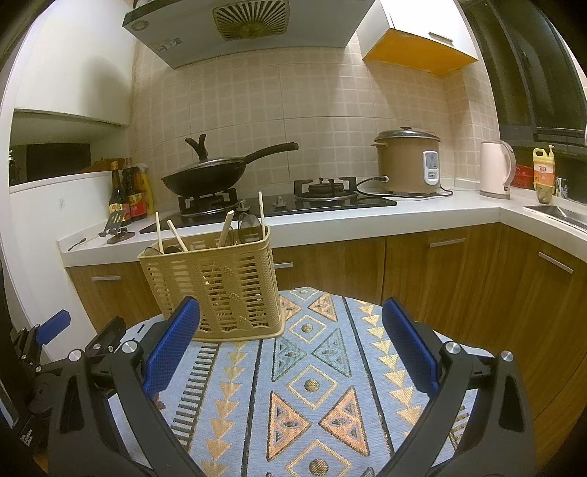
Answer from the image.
Which sits closer to the camera, the spot at <356, 203> or the spot at <238, 294>, in this frame? Answer: I'd say the spot at <238, 294>.
I need the actual distance from the spot at <142, 284> to the table located at <312, 385>, not the on-screen one. Answer: That's roughly 50.8 cm.
is the camera less than 9 cm away from the table located at <312, 385>
True or false? Answer: false
Depth to the spot at <142, 284>, please. Answer: 49.6 cm from the camera.
i need the depth for the spot at <463, 321> Answer: Roughly 62.1 cm.
Is the distance from the camera to the spot at <444, 188> smaller than the distance from the camera to the spot at <322, 51>? True or false? Answer: false
